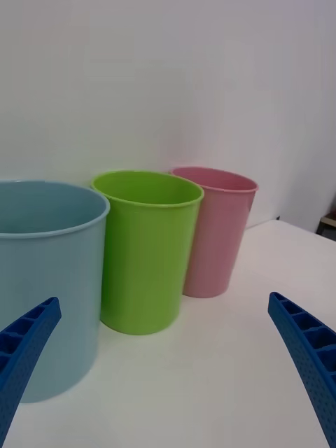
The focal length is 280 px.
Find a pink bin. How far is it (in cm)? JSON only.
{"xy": [213, 231], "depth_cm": 47.5}
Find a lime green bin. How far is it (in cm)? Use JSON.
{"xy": [147, 253], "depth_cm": 36.6}
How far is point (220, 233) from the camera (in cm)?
47.9
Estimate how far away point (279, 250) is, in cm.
76.9
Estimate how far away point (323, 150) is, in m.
1.088
